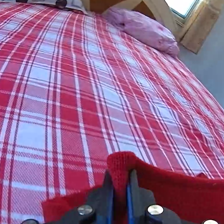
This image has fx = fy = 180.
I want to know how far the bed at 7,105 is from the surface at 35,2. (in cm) 106.5 centimetres
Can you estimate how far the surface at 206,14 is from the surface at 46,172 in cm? 212.9 centimetres
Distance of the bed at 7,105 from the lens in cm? 25.1 centimetres
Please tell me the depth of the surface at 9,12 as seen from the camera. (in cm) 61.8 centimetres
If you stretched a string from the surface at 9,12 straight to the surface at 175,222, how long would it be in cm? 88.2 centimetres
